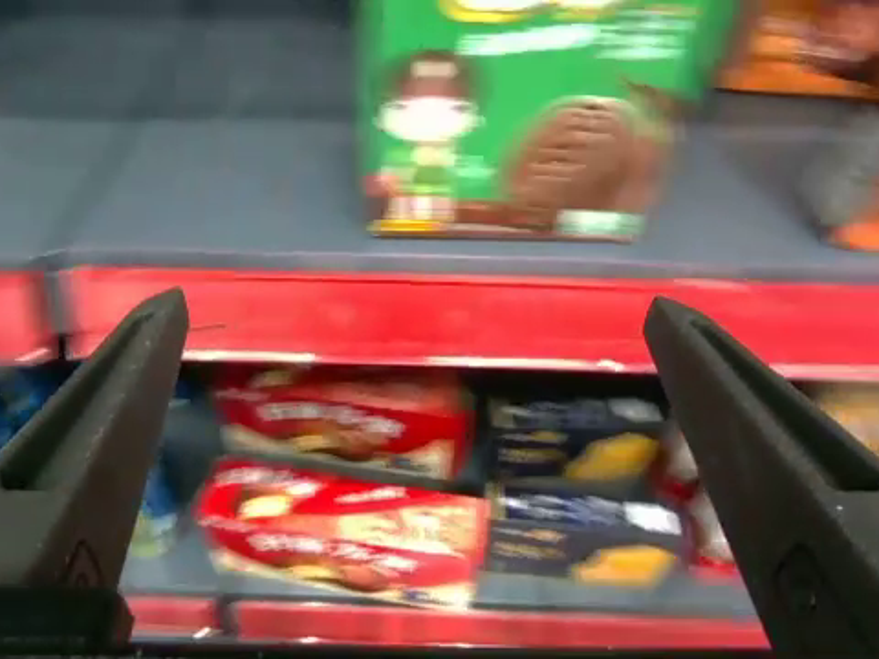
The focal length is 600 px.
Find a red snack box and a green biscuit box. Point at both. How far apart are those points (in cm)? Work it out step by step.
Red snack box: at (341, 533), depth ≈ 48.0 cm
Green biscuit box: at (530, 94), depth ≈ 20.9 cm
Offset across the image ≈ 26.2 cm
Depth offset = 48.0 - 20.9 = 27.1 cm
Straight-line distance = √(offset across the image² + depth offset²) = √(26.2² + 27.1²) = 37.7 cm
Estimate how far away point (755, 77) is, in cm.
33.3
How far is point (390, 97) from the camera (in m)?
0.213
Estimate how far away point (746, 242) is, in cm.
25.1
